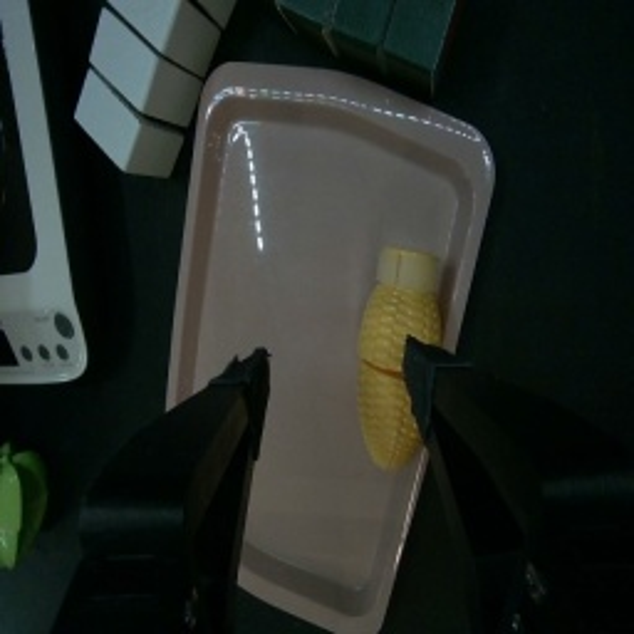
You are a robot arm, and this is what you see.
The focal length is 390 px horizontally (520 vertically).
Prompt: Report the depth value at the big plate at [295, 323].
Response: 8.4 in

Prompt: does the spot at [179, 560] exceed 6 in in distance from the camera
(Y/N)
Response: N

Prompt: Under 6 in from the camera, the spot at [503, 340]? (Y/N)
Response: N

Prompt: Need depth of the spot at [417, 261] from the camera.
Response: 6.8 in

Prompt: Give the depth of the spot at [367, 528] relative to the camera.
Response: 8.4 in

Prompt: Are the camera and the spot at [308, 58] more than 10 in apart? (Y/N)
Response: N

